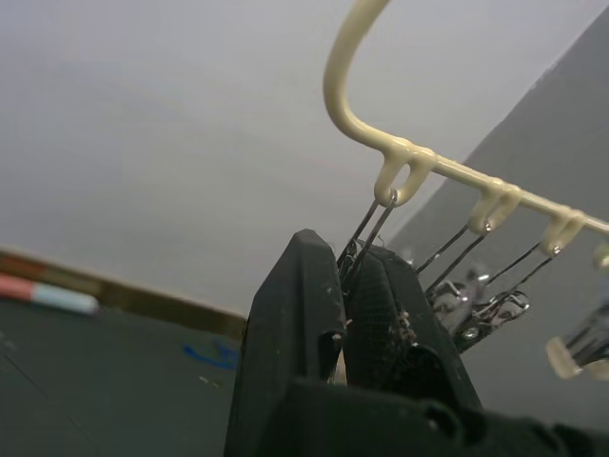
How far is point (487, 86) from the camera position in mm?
783

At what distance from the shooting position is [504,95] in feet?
2.63

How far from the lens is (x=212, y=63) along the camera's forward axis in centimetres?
63.8

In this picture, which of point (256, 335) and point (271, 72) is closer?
point (256, 335)

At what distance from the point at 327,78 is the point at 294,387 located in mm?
83

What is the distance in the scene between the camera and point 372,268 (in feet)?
0.26

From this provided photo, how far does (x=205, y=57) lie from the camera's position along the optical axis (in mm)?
630

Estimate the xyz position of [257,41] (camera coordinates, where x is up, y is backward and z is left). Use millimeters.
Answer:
(317, -637, 75)

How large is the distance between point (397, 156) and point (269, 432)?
6.3 centimetres

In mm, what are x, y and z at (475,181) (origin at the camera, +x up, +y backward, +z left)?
(14, -111, -52)

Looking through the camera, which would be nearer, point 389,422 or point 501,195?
point 389,422

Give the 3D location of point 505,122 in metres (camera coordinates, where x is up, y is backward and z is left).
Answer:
(0.232, -0.817, -0.450)

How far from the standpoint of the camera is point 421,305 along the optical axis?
0.07 m

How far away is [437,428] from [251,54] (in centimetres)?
69.1

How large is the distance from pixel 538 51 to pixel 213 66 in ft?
2.17

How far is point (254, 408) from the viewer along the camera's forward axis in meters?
0.06

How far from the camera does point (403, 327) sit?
0.212ft

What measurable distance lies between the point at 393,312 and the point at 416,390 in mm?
13

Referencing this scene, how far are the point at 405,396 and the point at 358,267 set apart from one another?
1.18 inches

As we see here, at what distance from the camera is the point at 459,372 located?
6.1cm

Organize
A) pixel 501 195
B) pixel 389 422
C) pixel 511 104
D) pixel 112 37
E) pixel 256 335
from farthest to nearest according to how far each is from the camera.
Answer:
pixel 511 104 > pixel 112 37 > pixel 501 195 > pixel 256 335 > pixel 389 422

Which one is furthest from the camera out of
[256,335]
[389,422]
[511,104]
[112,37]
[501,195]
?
[511,104]

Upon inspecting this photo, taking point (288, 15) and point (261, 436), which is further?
point (288, 15)
